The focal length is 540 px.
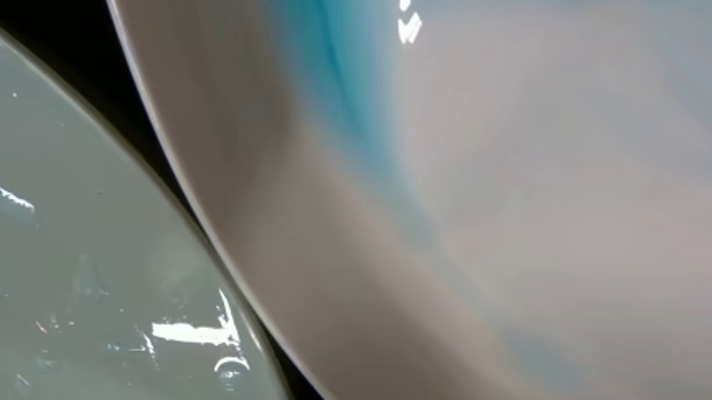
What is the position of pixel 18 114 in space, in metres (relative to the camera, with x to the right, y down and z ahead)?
(-0.058, -0.015, 0.088)

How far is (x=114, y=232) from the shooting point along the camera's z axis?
92 mm

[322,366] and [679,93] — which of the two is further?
[322,366]

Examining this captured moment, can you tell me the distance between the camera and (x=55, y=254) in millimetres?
96

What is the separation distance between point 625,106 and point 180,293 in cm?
7.5

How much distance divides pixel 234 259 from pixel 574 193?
0.052 meters

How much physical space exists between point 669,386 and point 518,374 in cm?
2.2

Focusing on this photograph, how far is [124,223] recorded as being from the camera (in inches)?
3.60

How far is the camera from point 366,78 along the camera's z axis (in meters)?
0.077

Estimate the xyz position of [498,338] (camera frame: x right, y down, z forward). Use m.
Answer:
(0.023, 0.022, 0.087)

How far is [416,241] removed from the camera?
8.4 centimetres

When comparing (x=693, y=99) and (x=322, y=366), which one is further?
(x=322, y=366)

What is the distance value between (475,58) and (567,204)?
0.024 metres

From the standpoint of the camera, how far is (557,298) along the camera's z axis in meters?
0.082

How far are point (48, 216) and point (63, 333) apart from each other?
25 mm

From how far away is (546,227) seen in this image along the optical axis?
79 mm

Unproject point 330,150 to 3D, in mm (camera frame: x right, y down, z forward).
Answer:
(-4, -7, 82)

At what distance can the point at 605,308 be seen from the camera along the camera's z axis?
8.1 cm

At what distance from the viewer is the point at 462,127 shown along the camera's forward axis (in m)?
0.076
